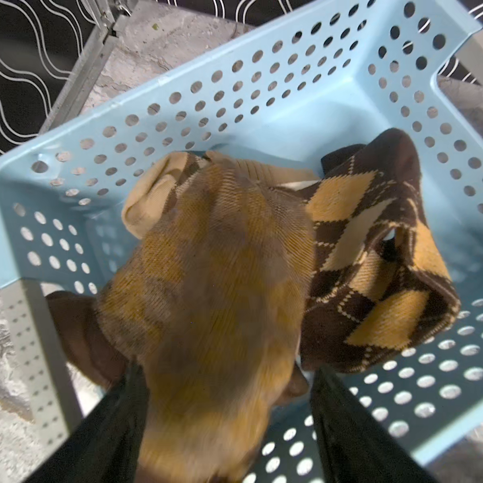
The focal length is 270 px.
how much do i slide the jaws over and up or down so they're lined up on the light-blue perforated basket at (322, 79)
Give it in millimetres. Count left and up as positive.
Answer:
-78, 91
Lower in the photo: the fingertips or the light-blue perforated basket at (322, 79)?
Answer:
the fingertips
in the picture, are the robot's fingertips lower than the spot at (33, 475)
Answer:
no
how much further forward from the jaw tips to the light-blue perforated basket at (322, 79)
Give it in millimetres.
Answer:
195
